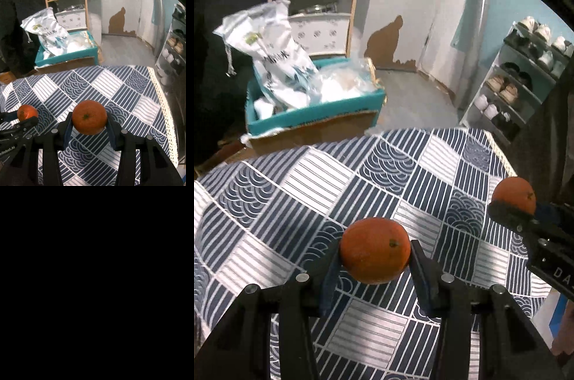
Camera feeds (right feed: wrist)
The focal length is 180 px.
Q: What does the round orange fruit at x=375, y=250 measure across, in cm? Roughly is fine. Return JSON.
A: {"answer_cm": 4}
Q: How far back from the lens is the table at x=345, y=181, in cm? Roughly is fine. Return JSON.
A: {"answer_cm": 24}
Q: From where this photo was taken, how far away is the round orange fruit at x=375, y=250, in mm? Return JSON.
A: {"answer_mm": 92}
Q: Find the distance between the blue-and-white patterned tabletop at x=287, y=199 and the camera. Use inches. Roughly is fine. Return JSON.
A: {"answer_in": 8}
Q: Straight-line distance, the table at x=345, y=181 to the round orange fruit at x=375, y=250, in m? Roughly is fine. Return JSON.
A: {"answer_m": 0.16}
